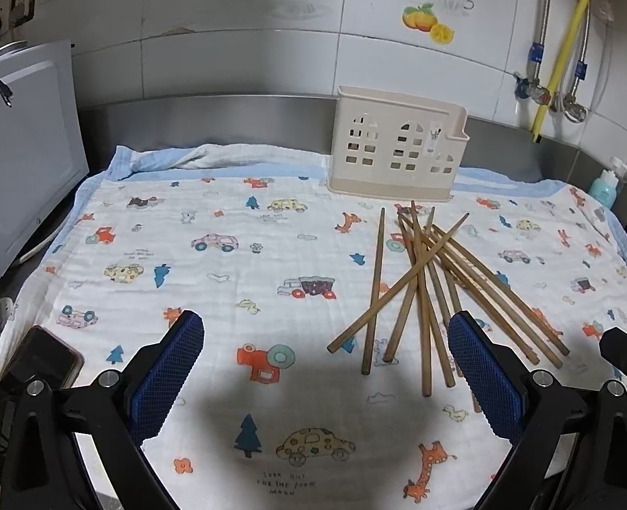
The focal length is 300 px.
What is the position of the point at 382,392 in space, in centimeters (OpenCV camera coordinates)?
(5.1, 10.5, 20.8)

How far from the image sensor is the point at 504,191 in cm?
48.7

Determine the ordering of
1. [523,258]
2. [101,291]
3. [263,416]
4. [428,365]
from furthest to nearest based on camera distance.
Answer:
[523,258]
[101,291]
[428,365]
[263,416]

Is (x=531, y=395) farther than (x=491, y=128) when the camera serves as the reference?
No

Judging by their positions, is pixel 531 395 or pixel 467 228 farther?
pixel 467 228

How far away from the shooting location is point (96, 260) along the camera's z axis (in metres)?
0.277

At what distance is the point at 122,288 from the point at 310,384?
0.200 meters

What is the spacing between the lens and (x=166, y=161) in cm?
43.7

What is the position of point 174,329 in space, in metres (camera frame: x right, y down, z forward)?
(-0.048, 0.026, 0.094)

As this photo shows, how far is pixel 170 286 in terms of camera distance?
10.52 inches

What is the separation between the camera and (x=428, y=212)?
39.9cm

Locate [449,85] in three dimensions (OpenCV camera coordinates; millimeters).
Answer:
(243, -299, 439)

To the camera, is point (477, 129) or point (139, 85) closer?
point (139, 85)

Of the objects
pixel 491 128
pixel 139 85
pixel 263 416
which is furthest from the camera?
pixel 491 128

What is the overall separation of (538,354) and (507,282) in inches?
3.92

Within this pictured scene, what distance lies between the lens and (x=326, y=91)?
444 mm

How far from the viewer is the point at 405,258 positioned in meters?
0.328

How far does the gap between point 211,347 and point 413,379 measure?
6.36 inches

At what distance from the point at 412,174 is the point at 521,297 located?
0.222 meters

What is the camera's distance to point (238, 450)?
0.547ft

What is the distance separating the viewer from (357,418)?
19.2 centimetres

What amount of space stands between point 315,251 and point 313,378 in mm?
145

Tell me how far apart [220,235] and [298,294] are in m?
0.120
